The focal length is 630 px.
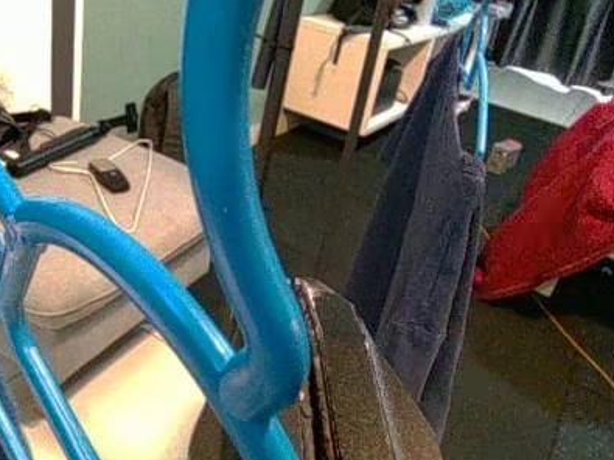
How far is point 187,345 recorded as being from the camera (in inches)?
2.51

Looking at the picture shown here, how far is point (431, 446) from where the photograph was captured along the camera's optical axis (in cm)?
7.7

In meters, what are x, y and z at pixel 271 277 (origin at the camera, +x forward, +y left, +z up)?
(0.056, 0.003, -0.004)

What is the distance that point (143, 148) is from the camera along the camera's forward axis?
1235 millimetres

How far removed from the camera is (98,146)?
1.194m

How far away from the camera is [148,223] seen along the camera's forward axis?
1.036 m

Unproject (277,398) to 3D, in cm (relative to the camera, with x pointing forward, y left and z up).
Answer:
(5.9, 0.3, -1.6)

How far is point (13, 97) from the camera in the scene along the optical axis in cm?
111.0

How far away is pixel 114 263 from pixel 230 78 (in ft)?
0.083

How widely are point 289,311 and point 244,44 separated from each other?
24mm

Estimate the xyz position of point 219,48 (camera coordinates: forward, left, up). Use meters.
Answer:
(0.054, 0.008, 0.016)

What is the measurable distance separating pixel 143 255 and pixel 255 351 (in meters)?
0.020

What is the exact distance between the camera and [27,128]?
3.748 ft

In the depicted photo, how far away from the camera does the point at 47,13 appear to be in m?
1.210

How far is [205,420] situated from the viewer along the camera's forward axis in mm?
73
